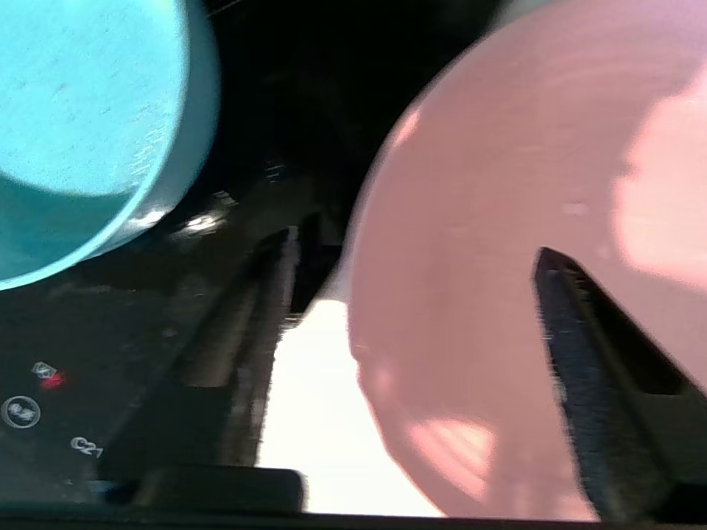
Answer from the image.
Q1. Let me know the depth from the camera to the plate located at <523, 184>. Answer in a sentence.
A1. The plate located at <523, 184> lies at roughly 15.5 cm from the camera.

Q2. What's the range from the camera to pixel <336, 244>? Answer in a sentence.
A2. Relative to the camera, pixel <336, 244> sits at a depth of 17.4 cm.

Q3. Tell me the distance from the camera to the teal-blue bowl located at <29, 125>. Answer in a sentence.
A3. The range from the camera to the teal-blue bowl located at <29, 125> is 15.8 cm.

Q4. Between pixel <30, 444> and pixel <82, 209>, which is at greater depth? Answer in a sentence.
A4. Of pixel <30, 444> and pixel <82, 209>, the one sitting further away is pixel <30, 444>.

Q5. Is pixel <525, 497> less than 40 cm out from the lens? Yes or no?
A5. yes

